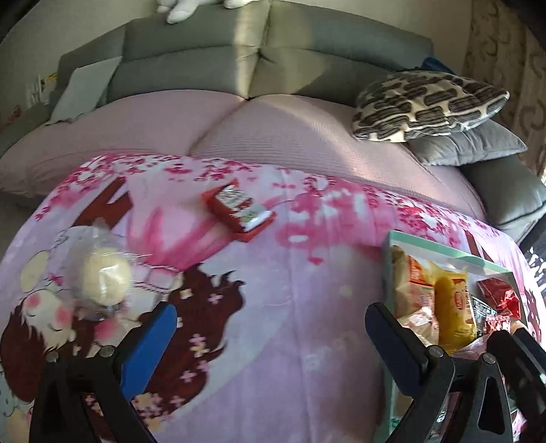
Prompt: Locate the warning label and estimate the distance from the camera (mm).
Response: No warning label in view.

Prompt: From the spot at (330, 223), how far is the grey sofa at (197, 63)?
Response: Approx. 888 millimeters.

Prompt: How far away does the spot at (250, 383) sit from the point where this was shot?
Response: Approx. 139 millimeters.

Prompt: checking depth order, the spot at (359, 293) or the red packet at (239, 210) nearer the camera?
Response: The spot at (359, 293).

Prompt: the depth at the patterned pillow?
Response: Approx. 348 millimeters.

